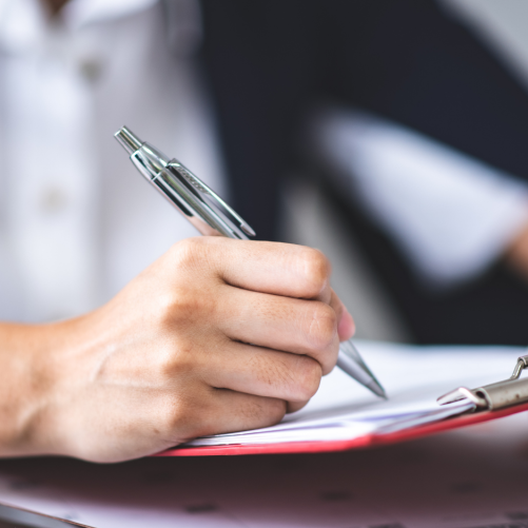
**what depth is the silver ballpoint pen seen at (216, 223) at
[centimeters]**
35.3 cm.

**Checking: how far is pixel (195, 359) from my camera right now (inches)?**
13.1 in.

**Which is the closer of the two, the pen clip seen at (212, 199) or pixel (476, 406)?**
Pixel (476, 406).

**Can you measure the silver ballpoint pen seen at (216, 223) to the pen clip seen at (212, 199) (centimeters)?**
1.0 cm.

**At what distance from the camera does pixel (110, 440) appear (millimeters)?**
345 mm.

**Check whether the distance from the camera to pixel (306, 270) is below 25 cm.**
No.

